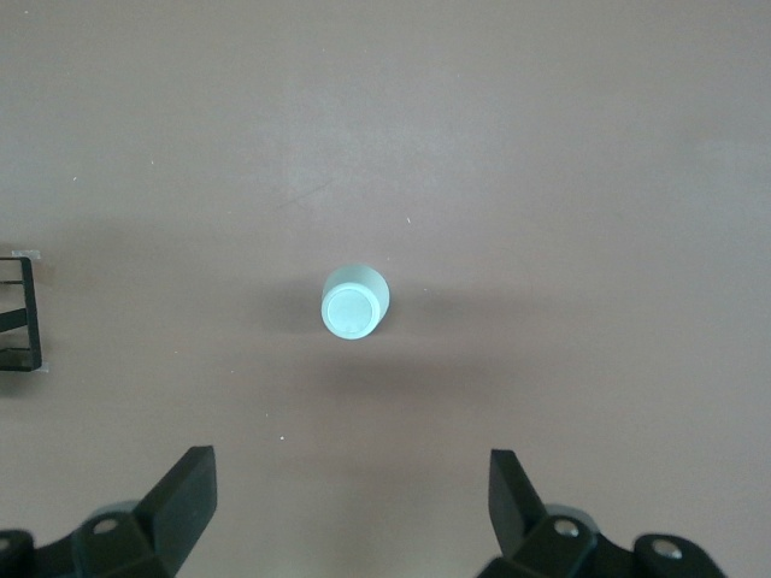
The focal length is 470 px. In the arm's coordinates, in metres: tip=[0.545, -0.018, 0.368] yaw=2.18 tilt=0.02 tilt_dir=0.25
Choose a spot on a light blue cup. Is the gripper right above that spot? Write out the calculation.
Light blue cup: pixel (354, 298)
Going straight down, the gripper lands at: (376, 313)
Offset right in the picture: about -0.020 m
Offset up in the picture: about 0.017 m
Picture right, in the arm's axes = (cos(yaw), sin(yaw)) = (cos(2.18), sin(2.18)) = (-0.572, 0.820)
Picture up, in the arm's axes = (-sin(yaw), cos(yaw)) = (-0.820, -0.572)
Move = offset right * picture right + offset up * picture up = -0.020 * (-0.572, 0.820) + 0.017 * (-0.820, -0.572) = (-0.003, -0.026) m
New position = tip + move = (0.545, -0.018) + (-0.003, -0.026) = (0.542, -0.044) m
Length of the move = sqrt((-0.003)^2 + (-0.026)^2) = 0.026 m
Lined up (within 0.02 m)? 0.026 >= 0.02, so no
